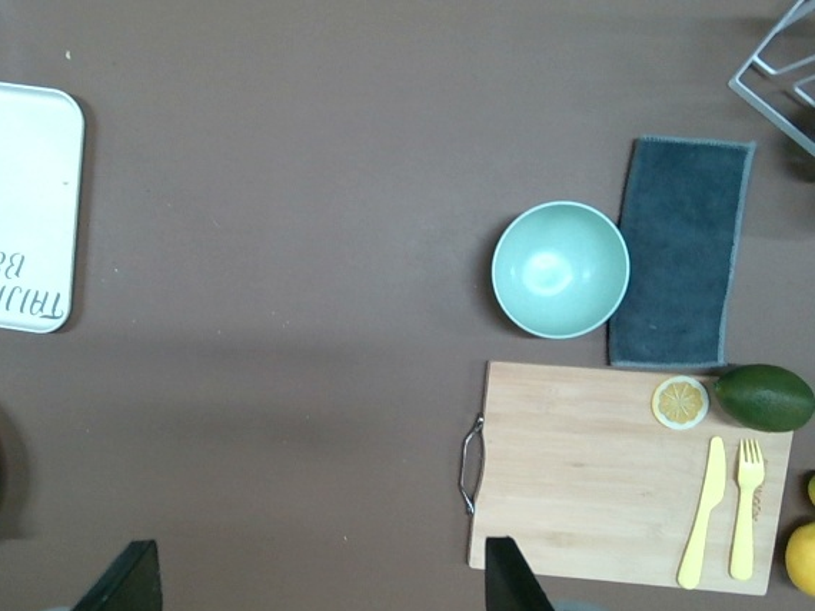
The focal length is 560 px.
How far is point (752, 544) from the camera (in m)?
0.601
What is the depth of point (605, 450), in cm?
59.9
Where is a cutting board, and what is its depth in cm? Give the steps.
Pixel: (594, 485)
Opposite edges: (482, 461), (782, 490)
Size in the image = sqrt((782 - 482)^2 + (490 - 461)^2) = 301 px
Actual size: about 32.7 cm
Distance from the camera = focal length * actual size / size in the image = 560 * 32.7 / 301 = 60.8 cm
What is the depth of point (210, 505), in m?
0.645
